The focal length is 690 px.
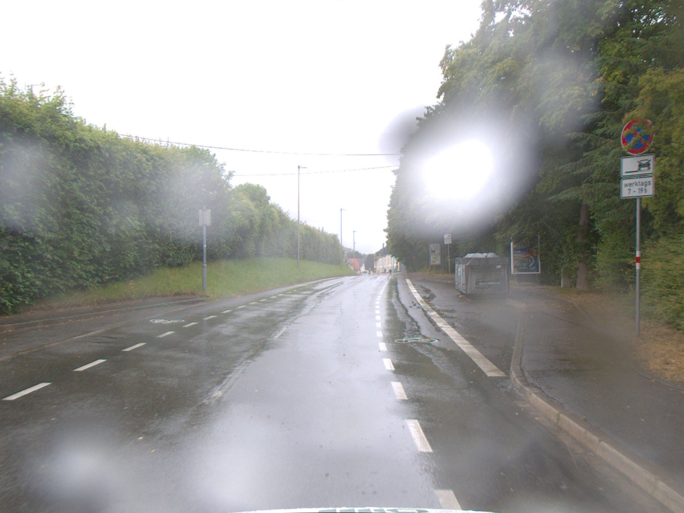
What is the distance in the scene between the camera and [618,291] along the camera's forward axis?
1694cm

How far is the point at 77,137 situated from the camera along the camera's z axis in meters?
17.0

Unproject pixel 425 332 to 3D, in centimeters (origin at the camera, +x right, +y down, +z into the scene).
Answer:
(170, 149, 1411)

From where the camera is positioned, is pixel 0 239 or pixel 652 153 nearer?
pixel 652 153

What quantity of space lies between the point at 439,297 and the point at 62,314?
14493 mm

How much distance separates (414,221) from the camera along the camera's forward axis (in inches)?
2166

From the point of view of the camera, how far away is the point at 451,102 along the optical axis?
20.9m

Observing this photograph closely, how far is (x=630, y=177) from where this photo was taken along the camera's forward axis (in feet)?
38.4

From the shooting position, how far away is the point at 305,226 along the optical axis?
6958 cm

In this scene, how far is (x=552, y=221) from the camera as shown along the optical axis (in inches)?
993

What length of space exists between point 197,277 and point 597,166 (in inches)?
664

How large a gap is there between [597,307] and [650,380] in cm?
1053

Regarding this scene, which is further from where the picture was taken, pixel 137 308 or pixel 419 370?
pixel 137 308

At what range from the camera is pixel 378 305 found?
22431 millimetres

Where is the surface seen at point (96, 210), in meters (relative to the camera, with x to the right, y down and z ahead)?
(-6.91, -1.25, 19.38)

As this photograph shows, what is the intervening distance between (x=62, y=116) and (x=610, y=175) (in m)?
13.0

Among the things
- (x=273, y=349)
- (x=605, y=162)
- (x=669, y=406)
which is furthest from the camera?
(x=605, y=162)

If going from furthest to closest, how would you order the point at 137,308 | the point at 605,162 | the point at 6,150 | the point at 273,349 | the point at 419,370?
the point at 137,308 → the point at 6,150 → the point at 605,162 → the point at 273,349 → the point at 419,370

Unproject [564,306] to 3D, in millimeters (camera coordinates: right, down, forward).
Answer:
(6195, 1329, 19284)

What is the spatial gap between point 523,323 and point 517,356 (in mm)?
5122

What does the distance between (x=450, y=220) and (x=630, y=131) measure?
2962 cm

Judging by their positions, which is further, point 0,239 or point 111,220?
point 111,220

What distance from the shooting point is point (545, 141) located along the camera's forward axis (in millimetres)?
24825
